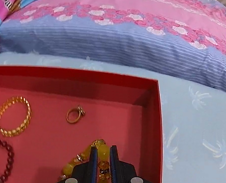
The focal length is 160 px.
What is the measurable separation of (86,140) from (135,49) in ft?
0.629

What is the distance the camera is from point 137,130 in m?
0.179

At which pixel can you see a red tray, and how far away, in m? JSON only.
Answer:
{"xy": [156, 120], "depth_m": 0.147}

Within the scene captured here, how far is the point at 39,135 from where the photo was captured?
16.6 centimetres

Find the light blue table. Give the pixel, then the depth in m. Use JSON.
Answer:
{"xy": [217, 132], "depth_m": 0.183}

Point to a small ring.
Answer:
(75, 116)

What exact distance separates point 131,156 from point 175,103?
10.5 centimetres

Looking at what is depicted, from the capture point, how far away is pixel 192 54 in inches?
10.40

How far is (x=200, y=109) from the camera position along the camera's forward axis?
20.9cm

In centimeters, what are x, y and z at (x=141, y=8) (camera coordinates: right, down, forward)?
(8.2, -23.8, 39.4)

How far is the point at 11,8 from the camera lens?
34.4 cm

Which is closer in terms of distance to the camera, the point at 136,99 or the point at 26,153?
the point at 26,153

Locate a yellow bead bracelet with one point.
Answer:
[75, 163]

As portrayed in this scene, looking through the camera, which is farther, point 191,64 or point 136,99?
point 191,64

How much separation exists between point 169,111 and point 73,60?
18.1cm

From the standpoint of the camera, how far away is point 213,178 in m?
0.138

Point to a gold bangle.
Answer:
[13, 116]

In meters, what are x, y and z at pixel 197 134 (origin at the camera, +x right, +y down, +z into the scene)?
(0.112, 0.053, 0.180)

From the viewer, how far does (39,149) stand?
6.06 inches

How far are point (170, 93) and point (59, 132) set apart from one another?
0.167 meters

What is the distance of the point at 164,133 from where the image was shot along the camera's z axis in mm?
179

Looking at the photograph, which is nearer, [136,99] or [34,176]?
[34,176]
